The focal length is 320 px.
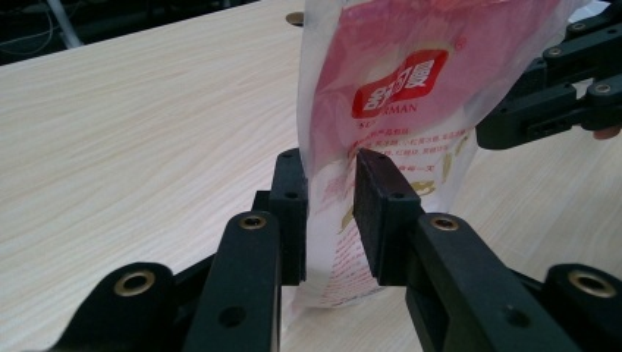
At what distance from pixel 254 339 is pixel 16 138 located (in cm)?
35.3

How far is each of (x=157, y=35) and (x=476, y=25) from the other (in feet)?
1.37

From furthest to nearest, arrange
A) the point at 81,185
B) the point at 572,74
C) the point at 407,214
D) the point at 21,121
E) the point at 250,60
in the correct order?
the point at 250,60 → the point at 21,121 → the point at 81,185 → the point at 572,74 → the point at 407,214

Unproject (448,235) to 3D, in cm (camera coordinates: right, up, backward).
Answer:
(3.1, -1.3, -7.1)

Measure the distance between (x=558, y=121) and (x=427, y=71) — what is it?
0.240ft

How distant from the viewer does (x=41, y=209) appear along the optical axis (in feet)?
0.80

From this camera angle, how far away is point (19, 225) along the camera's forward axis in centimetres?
23.3

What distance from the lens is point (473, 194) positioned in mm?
293

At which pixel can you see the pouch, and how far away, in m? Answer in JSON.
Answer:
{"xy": [411, 96], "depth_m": 0.111}

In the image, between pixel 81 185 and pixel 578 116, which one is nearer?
pixel 578 116

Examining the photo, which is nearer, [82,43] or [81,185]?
[81,185]

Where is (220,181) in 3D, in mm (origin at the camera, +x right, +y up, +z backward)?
(-78, -4, -275)

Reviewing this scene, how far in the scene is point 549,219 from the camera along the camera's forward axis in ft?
0.93

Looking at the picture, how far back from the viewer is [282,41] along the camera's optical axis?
0.43 m

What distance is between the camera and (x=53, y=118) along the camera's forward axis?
303 mm

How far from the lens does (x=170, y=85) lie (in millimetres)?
350

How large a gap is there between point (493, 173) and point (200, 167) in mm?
280

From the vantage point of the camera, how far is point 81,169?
26.9cm
